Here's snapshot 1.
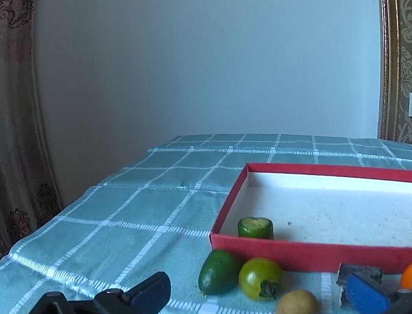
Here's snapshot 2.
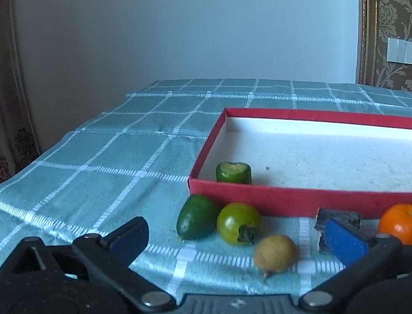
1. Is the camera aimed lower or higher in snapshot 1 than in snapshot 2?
higher
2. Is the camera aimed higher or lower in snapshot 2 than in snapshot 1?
lower
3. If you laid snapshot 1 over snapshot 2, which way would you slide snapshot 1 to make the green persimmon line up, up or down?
up
